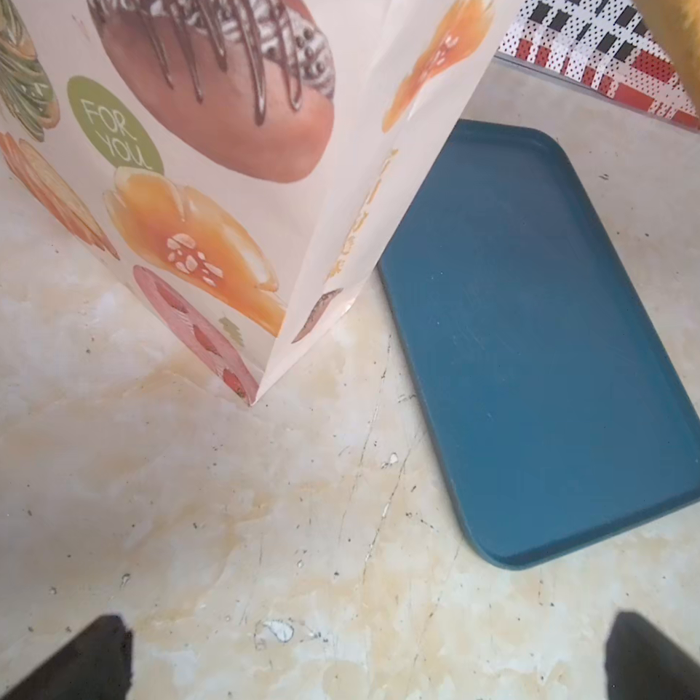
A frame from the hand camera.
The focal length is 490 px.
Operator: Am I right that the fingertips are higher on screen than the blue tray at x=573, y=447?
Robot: no
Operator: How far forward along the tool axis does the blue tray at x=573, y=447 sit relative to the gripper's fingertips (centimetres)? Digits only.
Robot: 25.3
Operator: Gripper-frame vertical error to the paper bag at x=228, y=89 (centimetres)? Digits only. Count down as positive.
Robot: -9.0
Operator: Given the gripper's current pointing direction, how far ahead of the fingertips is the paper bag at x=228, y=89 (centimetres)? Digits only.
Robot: 9.0
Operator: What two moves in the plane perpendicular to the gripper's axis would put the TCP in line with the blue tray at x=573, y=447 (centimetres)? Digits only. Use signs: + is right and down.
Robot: (16.3, 14.0)
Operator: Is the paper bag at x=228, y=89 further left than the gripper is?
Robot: yes
